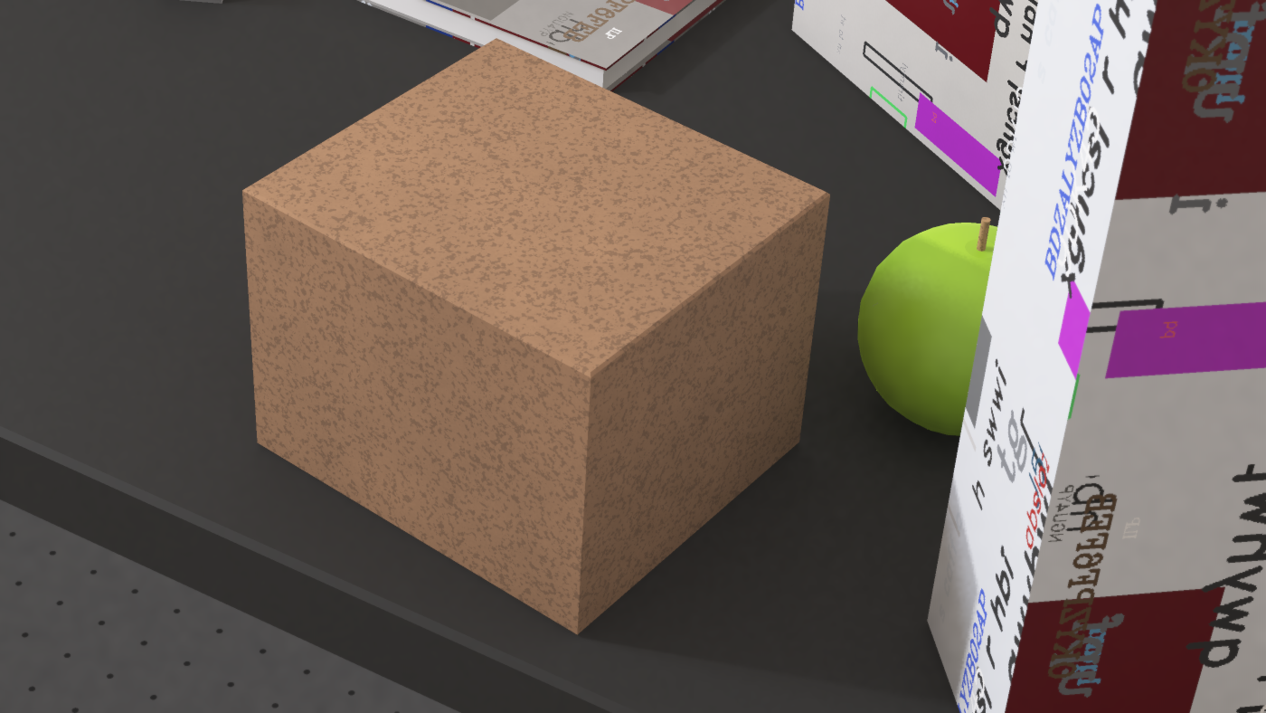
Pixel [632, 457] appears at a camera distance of 24.5 inches.
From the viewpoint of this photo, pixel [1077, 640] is 22.7 inches away.
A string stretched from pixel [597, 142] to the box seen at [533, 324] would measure 3.3 inches.
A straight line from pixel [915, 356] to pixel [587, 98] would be 4.6 inches long.
